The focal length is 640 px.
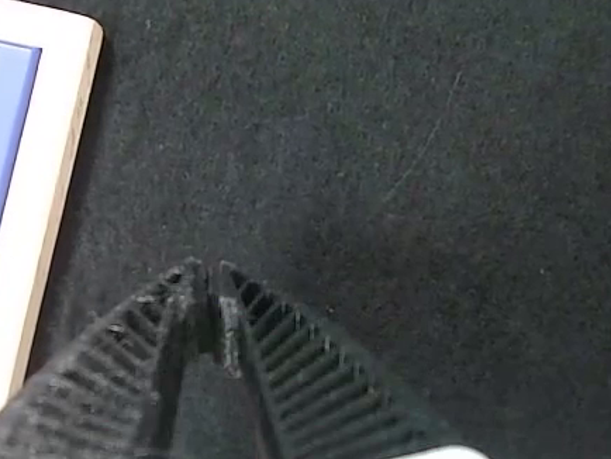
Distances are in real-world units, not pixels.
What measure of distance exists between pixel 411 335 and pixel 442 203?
3.2 centimetres

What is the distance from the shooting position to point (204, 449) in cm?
14.8

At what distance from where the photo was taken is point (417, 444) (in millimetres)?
88

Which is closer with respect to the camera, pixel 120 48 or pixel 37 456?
pixel 37 456

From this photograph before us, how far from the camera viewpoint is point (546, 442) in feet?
0.506

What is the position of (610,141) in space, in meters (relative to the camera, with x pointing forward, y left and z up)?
(0.156, -0.071, 0.021)

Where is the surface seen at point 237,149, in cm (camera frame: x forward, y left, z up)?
(14.9, 1.6, 1.9)

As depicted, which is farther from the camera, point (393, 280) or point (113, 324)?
point (393, 280)

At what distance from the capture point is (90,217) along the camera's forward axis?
0.479ft

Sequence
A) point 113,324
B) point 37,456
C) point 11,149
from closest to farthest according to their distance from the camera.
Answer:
point 37,456 → point 113,324 → point 11,149

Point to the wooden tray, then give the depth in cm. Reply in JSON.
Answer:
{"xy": [55, 199], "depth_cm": 14.3}

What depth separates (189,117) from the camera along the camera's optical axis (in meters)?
0.148

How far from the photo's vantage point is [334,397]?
0.313 ft

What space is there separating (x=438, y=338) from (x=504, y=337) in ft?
0.050

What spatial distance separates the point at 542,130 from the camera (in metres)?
0.154

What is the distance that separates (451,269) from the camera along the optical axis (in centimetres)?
15.2

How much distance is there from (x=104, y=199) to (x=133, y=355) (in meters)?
0.057

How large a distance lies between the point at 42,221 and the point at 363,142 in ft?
0.251
